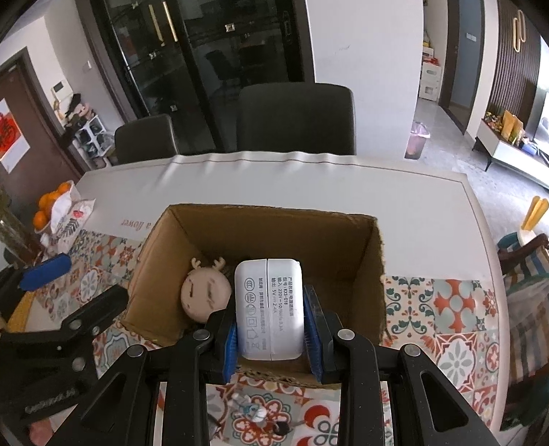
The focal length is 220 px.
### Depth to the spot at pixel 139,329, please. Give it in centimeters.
17.8 centimeters.

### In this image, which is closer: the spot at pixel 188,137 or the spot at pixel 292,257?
The spot at pixel 292,257.

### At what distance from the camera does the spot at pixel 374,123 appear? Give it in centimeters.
117.4 centimeters.

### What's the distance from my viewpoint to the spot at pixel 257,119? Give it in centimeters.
65.9 centimeters.

